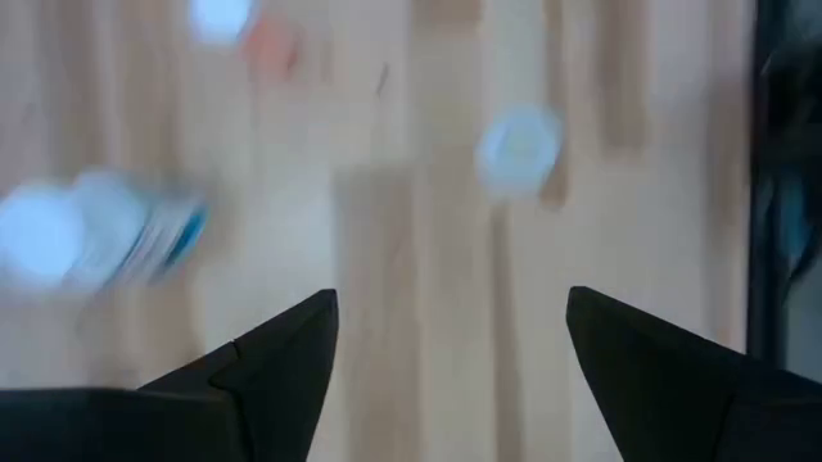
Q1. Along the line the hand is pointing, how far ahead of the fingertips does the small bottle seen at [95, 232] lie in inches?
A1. 2.5 inches

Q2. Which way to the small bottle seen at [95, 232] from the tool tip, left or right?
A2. Left

